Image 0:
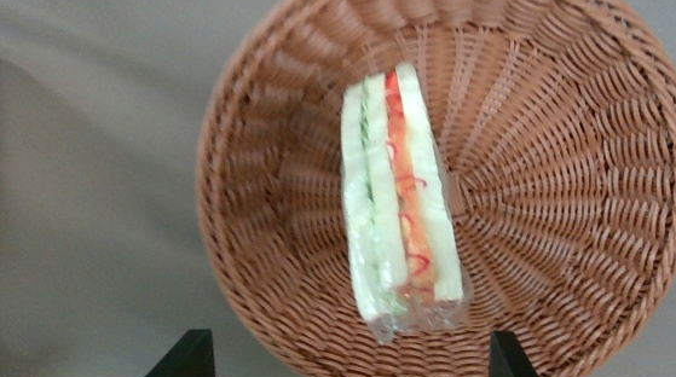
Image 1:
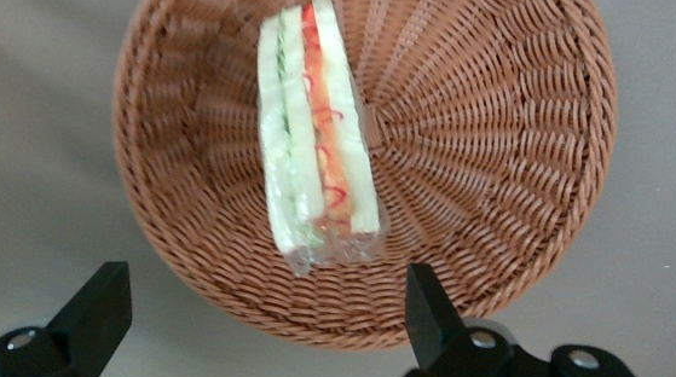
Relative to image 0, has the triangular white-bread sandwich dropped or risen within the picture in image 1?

risen

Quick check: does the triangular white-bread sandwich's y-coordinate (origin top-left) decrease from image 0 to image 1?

yes

